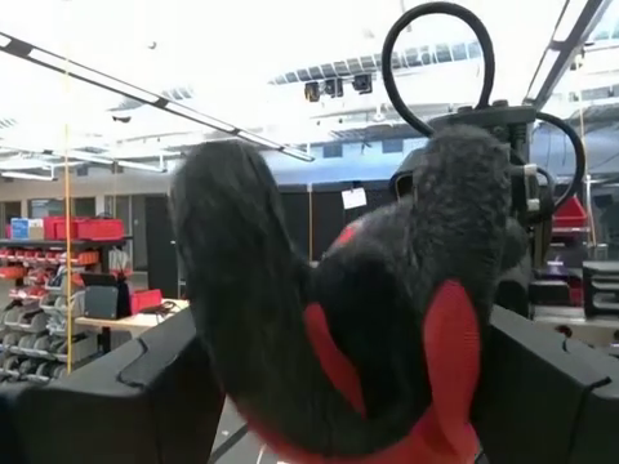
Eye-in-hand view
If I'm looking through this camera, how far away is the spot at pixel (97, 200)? Roughly 5101 mm from the viewpoint.
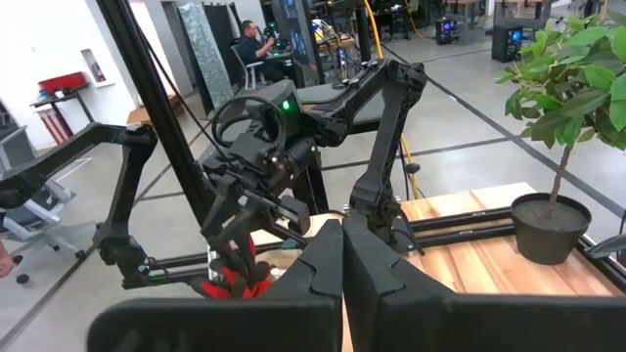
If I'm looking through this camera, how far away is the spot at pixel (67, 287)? Roughly 2162 mm from the viewpoint.
